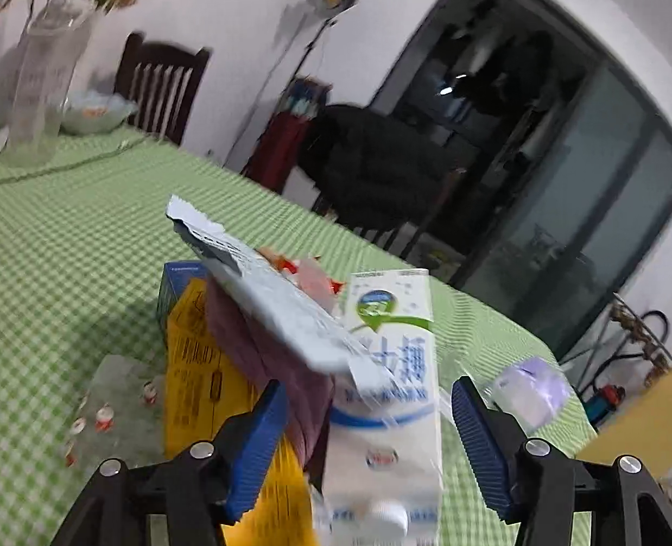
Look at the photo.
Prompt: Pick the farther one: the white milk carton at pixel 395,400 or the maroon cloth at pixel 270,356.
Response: the white milk carton

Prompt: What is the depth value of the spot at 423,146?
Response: 103.8 centimeters

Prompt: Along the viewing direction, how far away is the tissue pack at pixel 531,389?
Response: 37.1 centimeters

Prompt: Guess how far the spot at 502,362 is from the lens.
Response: 51.5 centimeters

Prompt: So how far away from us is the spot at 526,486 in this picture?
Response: 5.6 centimeters

